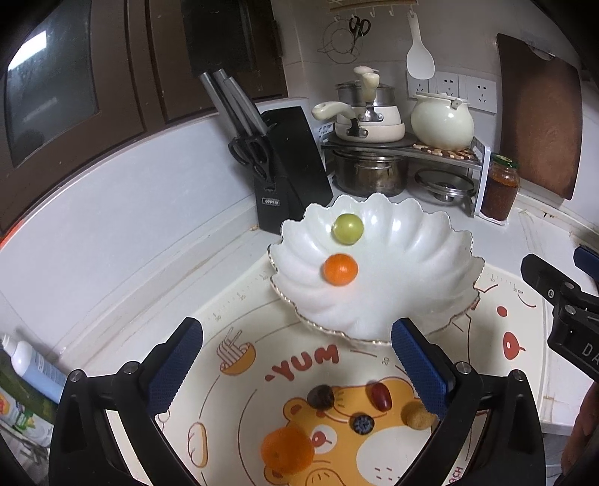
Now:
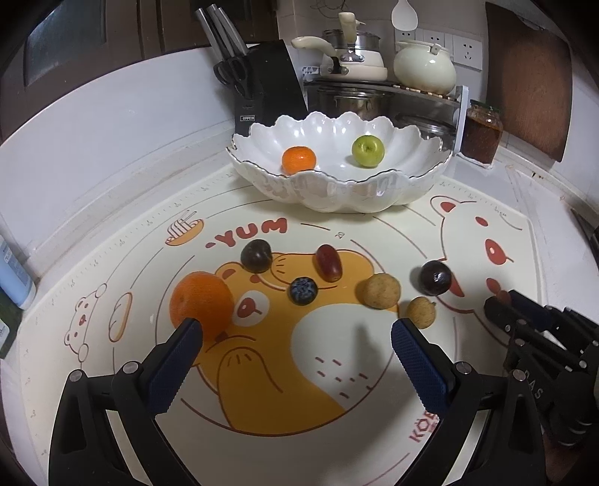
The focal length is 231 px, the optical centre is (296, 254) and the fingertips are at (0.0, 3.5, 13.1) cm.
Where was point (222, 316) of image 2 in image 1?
[308, 458]
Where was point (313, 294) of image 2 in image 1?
[371, 428]
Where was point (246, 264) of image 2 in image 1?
[313, 405]
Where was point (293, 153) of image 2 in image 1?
[334, 264]
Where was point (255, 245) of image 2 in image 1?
[320, 392]
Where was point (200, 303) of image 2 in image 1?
[293, 458]
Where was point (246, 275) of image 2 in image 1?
[311, 410]
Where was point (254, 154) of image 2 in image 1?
[292, 264]
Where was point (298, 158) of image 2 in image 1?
[340, 270]
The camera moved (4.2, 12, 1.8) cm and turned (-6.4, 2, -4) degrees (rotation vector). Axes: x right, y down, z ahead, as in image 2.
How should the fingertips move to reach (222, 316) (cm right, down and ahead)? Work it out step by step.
Match in image 1: (308, 458)
Lens distortion: too large to triangulate
Depth ~ 14.2 cm
Right of the camera ~ -4.8 cm
Down from the camera ~ 4.1 cm
From the fingertips = (right, down, depth) - fingertips = (-4.8, 4.1, 14.2) - (0.0, 3.5, 13.1) = (-4.8, 0.6, 1.1) cm
Between the fingers? maybe
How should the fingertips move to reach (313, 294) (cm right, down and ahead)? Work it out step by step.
Match in image 1: (371, 428)
Lens distortion: too large to triangulate
Depth ~ 16.3 cm
Right of the camera = (x - centre x) * depth / focal length = (313 - 296) * 16.3 / 231 = 1.2 cm
Down from the camera = (y - centre y) * depth / focal length = (294 - 254) * 16.3 / 231 = 2.8 cm
From the fingertips = (right, down, depth) - fingertips = (1.2, 2.8, 16.3) - (0.0, 3.5, 13.1) = (1.2, -0.7, 3.2) cm
Between the fingers? no
